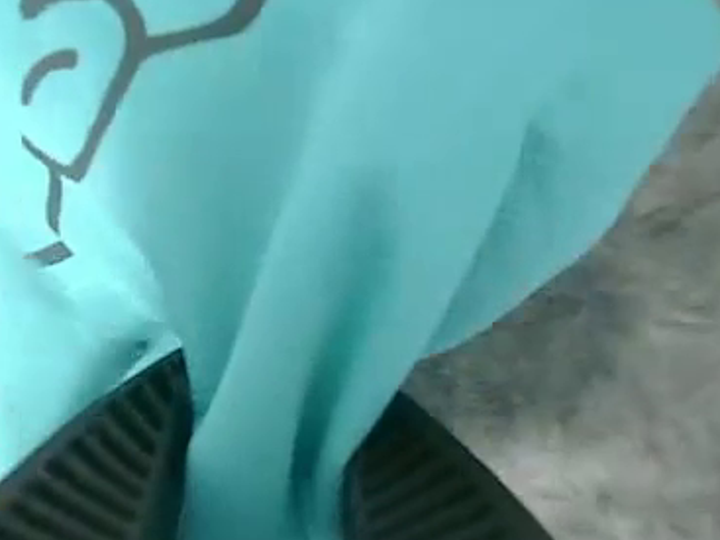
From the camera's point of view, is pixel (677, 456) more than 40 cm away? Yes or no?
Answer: No.
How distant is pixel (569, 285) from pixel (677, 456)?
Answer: 4.7 cm.
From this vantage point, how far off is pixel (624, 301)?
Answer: 19.6 cm.
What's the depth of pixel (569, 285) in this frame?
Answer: 19.6 cm.
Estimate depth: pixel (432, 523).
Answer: 9.8 cm.
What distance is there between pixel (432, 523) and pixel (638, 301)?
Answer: 11.3 cm.
